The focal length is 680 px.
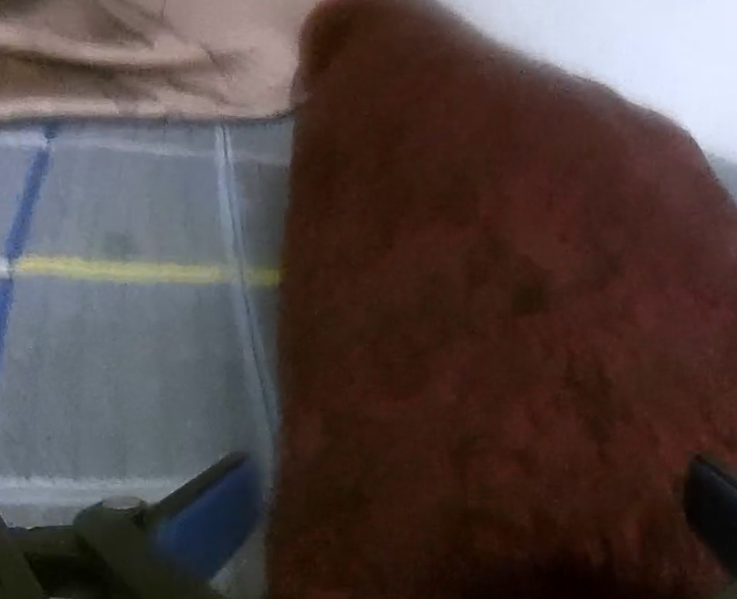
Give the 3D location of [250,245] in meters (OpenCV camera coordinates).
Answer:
(-0.052, -0.023, 0.296)

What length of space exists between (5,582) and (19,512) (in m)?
0.11

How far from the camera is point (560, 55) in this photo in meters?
0.54

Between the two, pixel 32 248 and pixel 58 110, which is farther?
pixel 58 110

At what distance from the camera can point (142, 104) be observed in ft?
1.18

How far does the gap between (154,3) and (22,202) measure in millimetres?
193

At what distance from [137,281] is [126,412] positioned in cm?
6.6

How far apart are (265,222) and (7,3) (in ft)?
0.88

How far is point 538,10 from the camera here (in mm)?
514

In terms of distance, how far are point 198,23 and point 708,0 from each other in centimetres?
43.6

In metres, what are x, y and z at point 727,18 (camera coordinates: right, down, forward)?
(0.323, -0.263, 0.527)

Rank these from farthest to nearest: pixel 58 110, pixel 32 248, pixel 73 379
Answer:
pixel 58 110 → pixel 32 248 → pixel 73 379

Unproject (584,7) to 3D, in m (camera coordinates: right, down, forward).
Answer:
(0.175, -0.247, 0.515)

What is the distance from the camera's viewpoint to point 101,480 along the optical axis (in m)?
0.19

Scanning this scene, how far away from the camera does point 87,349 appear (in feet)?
0.73

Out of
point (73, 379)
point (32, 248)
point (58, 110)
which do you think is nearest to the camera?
point (73, 379)

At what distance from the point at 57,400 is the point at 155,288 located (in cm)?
6.8

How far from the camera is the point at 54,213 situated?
0.28 metres

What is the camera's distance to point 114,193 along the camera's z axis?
0.30 m

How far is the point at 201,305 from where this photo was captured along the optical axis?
0.26 m

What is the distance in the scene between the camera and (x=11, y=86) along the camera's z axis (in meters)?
0.34
